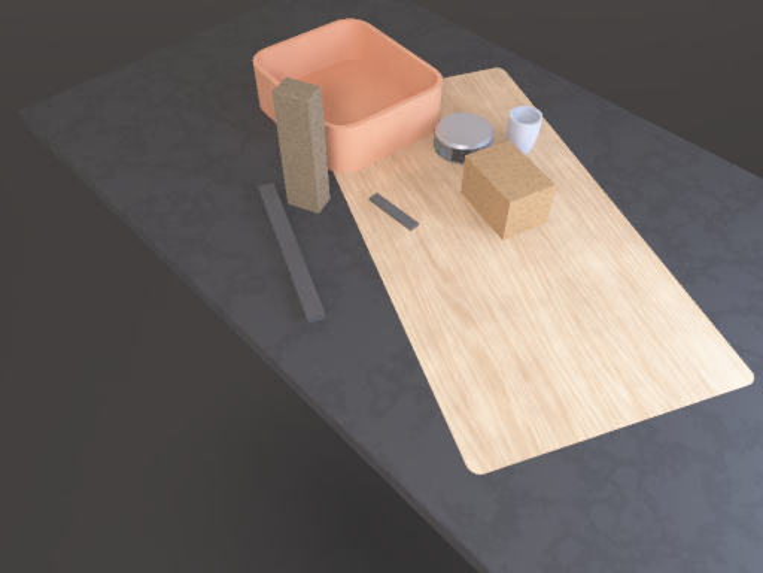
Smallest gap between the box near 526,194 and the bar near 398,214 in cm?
around 8 cm
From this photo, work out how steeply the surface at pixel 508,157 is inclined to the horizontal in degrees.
around 0°
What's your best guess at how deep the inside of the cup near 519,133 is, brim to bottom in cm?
around 5 cm
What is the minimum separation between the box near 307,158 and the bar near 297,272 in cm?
around 1 cm
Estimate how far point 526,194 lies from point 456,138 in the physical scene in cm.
around 17 cm
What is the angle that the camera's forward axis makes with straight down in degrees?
around 40°
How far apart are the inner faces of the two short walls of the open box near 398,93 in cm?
around 23 cm
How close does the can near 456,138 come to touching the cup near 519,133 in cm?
around 2 cm
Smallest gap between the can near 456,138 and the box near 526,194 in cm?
around 4 cm
